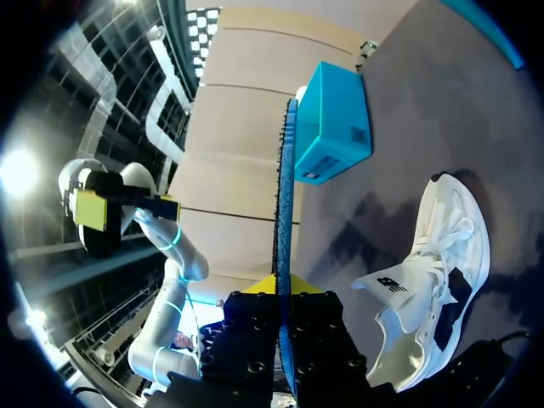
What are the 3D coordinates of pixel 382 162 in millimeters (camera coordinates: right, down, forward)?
(217, -102, 341)

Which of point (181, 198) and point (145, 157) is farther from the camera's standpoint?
point (145, 157)

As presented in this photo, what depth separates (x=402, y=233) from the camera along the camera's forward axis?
26.6 cm

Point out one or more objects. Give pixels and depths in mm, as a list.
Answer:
- insole (284, 195): 94 mm

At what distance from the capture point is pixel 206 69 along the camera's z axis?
4.555 feet

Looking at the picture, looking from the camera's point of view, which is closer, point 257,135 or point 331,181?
point 331,181

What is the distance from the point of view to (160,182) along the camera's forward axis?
16.410 feet

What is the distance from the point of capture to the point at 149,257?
15.584 feet

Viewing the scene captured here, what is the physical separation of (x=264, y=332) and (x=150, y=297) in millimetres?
7369

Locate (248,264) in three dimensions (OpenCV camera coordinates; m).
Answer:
(-0.372, 0.587, 1.800)

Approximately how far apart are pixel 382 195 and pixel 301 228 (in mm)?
576

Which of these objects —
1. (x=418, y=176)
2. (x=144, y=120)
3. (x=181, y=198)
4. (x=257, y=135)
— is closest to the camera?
(x=418, y=176)

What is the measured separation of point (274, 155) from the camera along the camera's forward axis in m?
1.81

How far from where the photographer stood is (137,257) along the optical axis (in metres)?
4.05

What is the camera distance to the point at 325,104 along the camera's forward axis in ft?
1.20

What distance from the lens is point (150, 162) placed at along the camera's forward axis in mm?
4405

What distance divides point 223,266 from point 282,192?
1.91 metres

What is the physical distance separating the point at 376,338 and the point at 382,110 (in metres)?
0.51
